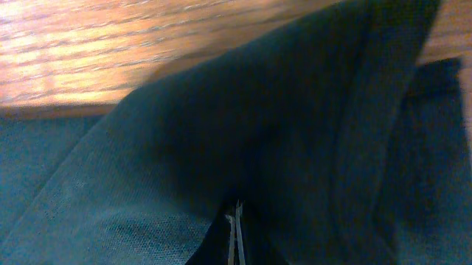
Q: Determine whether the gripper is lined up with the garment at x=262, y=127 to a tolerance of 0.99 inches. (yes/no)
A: no
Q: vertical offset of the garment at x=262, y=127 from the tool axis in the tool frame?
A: 1.3 inches up
